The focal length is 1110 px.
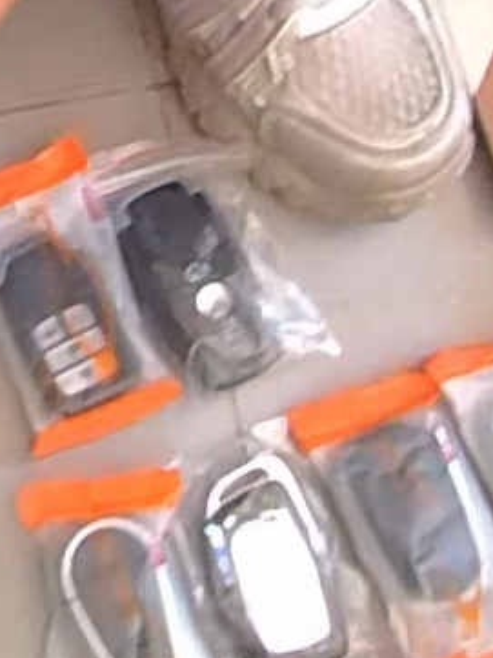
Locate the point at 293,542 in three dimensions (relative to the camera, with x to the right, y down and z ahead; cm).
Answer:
(1.5, 7.0, 38.3)

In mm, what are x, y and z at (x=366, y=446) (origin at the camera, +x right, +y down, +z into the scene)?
(40, 39, 392)

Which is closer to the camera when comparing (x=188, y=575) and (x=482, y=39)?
(x=188, y=575)

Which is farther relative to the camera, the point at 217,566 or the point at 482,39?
the point at 482,39

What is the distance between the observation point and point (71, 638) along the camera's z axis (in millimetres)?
362

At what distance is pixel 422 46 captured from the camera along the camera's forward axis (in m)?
0.39

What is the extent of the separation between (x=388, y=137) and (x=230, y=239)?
0.07m

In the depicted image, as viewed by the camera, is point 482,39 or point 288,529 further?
point 482,39

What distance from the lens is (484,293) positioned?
429 mm

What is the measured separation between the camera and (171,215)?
1.286ft

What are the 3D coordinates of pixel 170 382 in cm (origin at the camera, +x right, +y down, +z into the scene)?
(-2.6, 1.8, 37.9)

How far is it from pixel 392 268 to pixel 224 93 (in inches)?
3.63

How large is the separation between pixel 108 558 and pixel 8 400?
6.4cm

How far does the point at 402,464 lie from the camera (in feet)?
1.28

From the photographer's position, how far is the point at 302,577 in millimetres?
382

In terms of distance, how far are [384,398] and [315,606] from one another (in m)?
0.07

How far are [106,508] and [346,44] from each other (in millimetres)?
175

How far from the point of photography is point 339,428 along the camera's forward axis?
39.9 cm

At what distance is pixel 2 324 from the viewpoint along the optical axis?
1.262ft

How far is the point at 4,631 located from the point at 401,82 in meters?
0.23

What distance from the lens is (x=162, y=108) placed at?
415 millimetres
